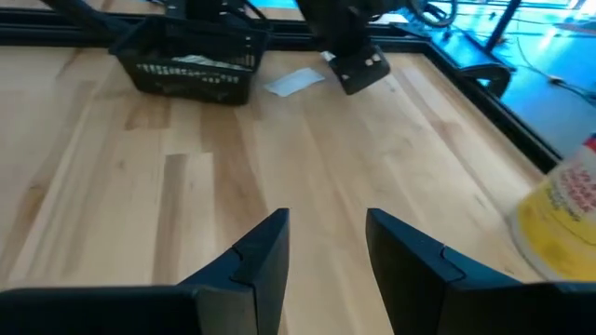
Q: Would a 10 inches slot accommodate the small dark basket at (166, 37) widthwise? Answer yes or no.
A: yes
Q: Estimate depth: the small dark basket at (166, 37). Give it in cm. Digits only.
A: 40
